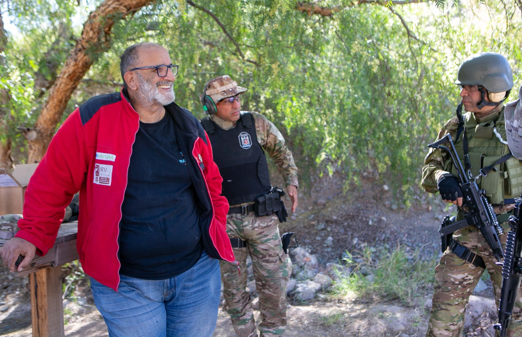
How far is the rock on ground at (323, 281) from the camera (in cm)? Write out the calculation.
Edge pixels: (316, 274), (329, 285)
True size ≈ 20.8 cm
Apparent size = √((329 - 316)² + (285 - 274)²) = 17 px
Focal length ≈ 400 px
Depth = focal length × true size / apparent size = 400 × 20.8 / 17 = 489.4 cm
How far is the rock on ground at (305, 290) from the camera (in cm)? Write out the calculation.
Edge pixels: (290, 294), (321, 285)
True size ≈ 35.2 cm
Apparent size = √((321 - 290)² + (294 - 285)²) = 32 px
Depth = focal length × true size / apparent size = 400 × 35.2 / 32 = 440.0 cm
